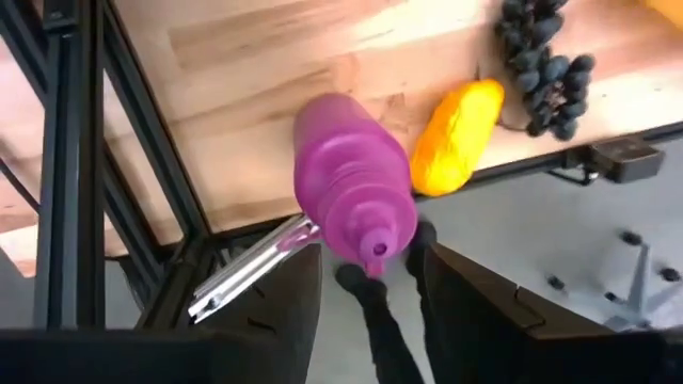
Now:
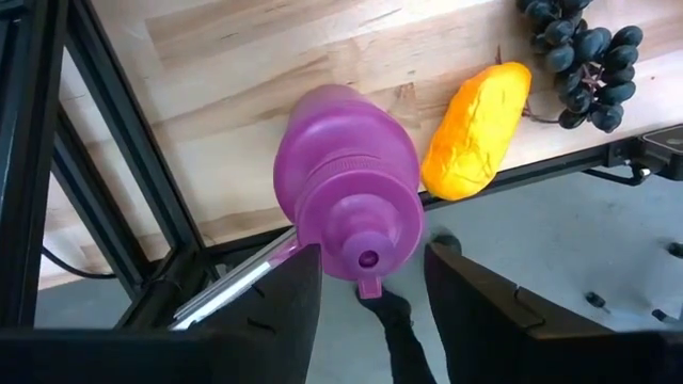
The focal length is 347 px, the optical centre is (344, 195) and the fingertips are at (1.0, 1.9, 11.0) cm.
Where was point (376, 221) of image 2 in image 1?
[383, 220]
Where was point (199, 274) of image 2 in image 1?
[209, 257]
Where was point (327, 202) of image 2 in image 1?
[344, 206]
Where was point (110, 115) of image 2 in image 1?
[136, 119]
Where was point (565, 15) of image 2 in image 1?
[532, 46]
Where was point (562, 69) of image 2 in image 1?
[529, 90]
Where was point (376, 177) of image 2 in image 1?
[385, 186]
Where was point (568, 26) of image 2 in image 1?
[534, 55]
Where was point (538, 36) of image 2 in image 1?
[510, 60]
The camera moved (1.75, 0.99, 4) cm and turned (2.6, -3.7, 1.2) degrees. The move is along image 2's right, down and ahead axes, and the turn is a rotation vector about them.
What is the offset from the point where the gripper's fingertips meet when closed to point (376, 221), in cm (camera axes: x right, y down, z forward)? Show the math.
Same point in image 1: (383, 220)
Lens distortion: small
Corrected for the turn = (383, 220) rotated by (-2.6, 3.7, -1.2) degrees = (407, 235)
Parallax in x = 407 - 376 = 31 px
Pixels from centre = 407 - 344 = 63 px
Depth = (focal length * move right - pixels from centre * move ahead) / parallax = (347 * 1.75 - 63 * 4) / 31 = (607.25 - 252) / 31 = 355.25 / 31 = 11.5 cm
Right of the camera = (x - centre x) * depth / focal length = (376 - 344) * 11.5 / 347 = 1.1 cm
Down from the camera = (y - centre y) * depth / focal length = (221 - 195) * 11.5 / 347 = 0.9 cm
Offset = (right, down, depth) - fingertips = (1.1, 0.9, 11.5) - (1.0, 1.9, 11.0) = (0.1, -1.0, 0.5) cm
Between the fingers? maybe
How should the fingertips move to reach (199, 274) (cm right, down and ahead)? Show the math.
Same point in image 1: (209, 257)
Lens distortion: small
Corrected for the turn = (209, 257) rotated by (-2.6, 3.7, -1.2) degrees = (235, 274)
Parallax in x = 235 - 199 = 36 px
Pixels from centre = 235 - 344 = -109 px
Depth = (focal length * move right - pixels from centre * move ahead) / parallax = (347 * 1.75 - (-109) * 4) / 36 = (607.25 - (-436)) / 36 = 1043.25 / 36 = 29.0 cm
Right of the camera ~ -12.2 cm
Down from the camera ~ 6.7 cm
Offset = (right, down, depth) - fingertips = (-12.2, 6.7, 29.0) - (1.0, 1.9, 11.0) = (-13.2, 4.8, 18.0) cm
Between the fingers? no
